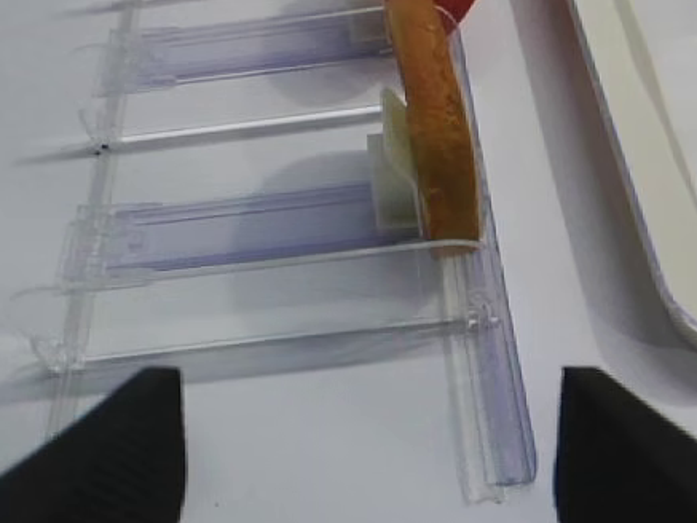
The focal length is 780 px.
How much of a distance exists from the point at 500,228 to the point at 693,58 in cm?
13.2

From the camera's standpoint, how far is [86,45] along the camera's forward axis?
1.415ft

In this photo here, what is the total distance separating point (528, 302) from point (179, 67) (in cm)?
22.4

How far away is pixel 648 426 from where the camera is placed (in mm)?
96

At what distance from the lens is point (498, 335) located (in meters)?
0.305

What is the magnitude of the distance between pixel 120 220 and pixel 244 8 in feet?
0.484

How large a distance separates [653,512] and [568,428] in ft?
0.087

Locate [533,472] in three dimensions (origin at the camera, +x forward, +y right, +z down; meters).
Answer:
(0.276, 0.065, 0.074)

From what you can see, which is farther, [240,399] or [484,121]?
[484,121]

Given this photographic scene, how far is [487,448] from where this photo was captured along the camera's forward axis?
0.282m

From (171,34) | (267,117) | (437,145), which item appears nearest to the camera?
(437,145)

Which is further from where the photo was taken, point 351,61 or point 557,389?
point 351,61

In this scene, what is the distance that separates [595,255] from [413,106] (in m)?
0.115

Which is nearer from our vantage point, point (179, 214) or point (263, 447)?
point (263, 447)

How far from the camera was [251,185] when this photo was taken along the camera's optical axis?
36.3 centimetres

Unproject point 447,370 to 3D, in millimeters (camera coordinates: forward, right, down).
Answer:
(301, 38, 42)

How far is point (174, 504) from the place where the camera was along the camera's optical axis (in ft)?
0.383

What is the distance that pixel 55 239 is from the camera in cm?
36.1

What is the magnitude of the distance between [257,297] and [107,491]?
0.785 feet

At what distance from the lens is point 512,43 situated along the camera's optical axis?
1.277ft

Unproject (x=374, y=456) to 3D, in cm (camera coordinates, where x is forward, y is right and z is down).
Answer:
(28.7, 0.9, 7.1)

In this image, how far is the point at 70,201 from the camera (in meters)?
0.372

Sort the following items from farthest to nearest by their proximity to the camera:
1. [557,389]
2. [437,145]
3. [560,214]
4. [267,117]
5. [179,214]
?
[267,117] → [179,214] → [560,214] → [557,389] → [437,145]
